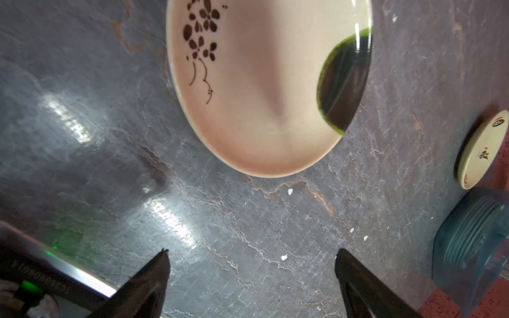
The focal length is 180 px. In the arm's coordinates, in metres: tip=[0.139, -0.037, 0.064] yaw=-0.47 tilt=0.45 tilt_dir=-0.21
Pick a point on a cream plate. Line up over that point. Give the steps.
Cream plate: pixel (250, 50)
Where the gripper would land: (219, 200)
Offset right in the picture ≈ 0.027 m
Offset up in the picture ≈ 0.102 m
Picture right, in the arm's axes = (cos(yaw), sin(yaw)) = (cos(-0.47), sin(-0.47)) = (0.892, -0.453)
Picture up, in the arm's axes = (-sin(yaw), cos(yaw)) = (0.453, 0.892)
Move = offset right × picture right + offset up × picture up = 0.027 × (0.892, -0.453) + 0.102 × (0.453, 0.892) = (0.070, 0.079) m
Goal = tip + move = (0.139, -0.037) + (0.070, 0.079) = (0.209, 0.042) m
Distance to move = √(0.070² + 0.079²) = 0.106 m
Lined up to begin with (within 0.02 m)? 0.106 ≥ 0.02, so no
